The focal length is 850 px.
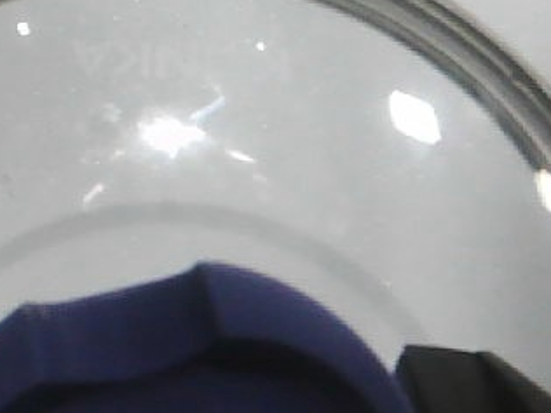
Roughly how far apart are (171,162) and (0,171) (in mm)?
45

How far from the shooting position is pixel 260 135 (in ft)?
0.740

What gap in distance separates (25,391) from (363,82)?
16.2 cm

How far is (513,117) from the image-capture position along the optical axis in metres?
0.205

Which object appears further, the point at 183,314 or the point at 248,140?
the point at 248,140

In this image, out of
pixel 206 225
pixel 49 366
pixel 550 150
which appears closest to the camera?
pixel 49 366

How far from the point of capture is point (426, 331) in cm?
22.9

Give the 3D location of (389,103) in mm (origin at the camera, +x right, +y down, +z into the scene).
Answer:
(29, -27, 229)

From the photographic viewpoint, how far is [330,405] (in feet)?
0.288

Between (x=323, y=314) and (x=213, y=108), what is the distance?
141 mm

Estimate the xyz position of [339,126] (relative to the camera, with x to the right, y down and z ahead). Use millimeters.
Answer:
(16, -21, 228)

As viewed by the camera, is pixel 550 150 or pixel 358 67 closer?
pixel 550 150

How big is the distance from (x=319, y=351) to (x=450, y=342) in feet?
0.492

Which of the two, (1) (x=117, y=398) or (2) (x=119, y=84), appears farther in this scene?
(2) (x=119, y=84)

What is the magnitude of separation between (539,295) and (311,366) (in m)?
0.158

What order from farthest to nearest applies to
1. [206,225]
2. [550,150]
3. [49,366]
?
1. [206,225]
2. [550,150]
3. [49,366]

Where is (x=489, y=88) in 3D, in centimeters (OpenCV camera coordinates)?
(4.8, -2.7, 20.4)

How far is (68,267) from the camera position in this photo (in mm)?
220

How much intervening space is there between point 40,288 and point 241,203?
57 mm

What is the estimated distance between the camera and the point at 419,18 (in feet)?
0.652

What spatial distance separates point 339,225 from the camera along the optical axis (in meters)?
0.227

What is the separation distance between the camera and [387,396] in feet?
0.291

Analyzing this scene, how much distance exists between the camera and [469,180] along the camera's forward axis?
23.0 centimetres
